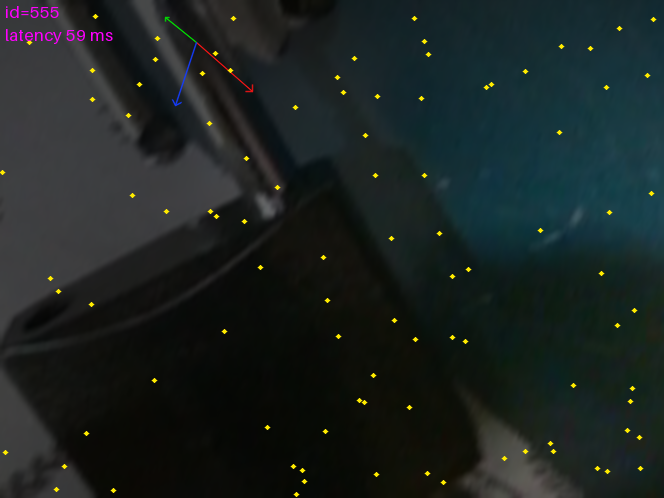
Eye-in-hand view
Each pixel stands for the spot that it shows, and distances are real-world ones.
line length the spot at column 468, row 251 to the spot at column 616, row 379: 0.016 m
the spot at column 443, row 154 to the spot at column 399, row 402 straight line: 0.021 m
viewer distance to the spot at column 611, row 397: 0.087 m
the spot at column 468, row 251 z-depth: 0.087 m
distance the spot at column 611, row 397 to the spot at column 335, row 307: 0.025 m
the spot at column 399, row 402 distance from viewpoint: 0.084 m
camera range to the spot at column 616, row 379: 0.084 m
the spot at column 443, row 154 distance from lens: 0.078 m
